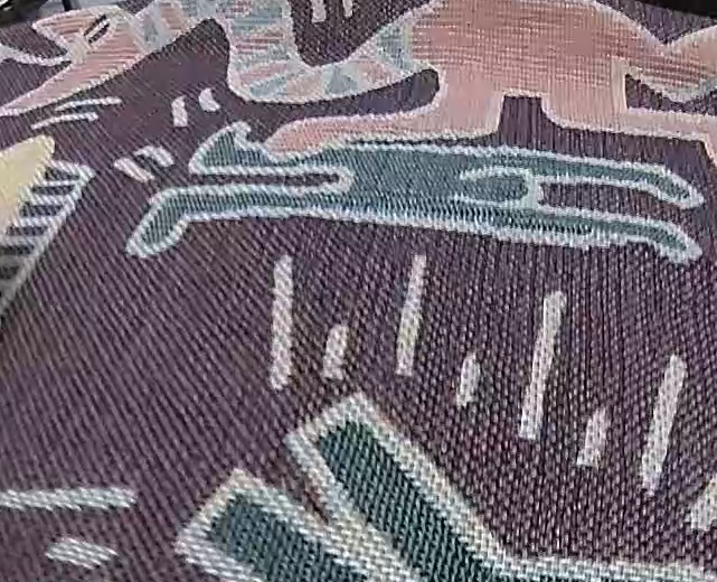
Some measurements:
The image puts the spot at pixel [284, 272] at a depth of 24.8 centimetres.
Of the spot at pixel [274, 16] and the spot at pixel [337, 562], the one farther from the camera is the spot at pixel [274, 16].
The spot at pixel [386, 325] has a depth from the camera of 22.6 centimetres.
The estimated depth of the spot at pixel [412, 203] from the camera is 27.0 centimetres.
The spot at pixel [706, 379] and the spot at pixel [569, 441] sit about 5.6 centimetres from each other.
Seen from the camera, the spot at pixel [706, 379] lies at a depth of 20.4 centimetres.
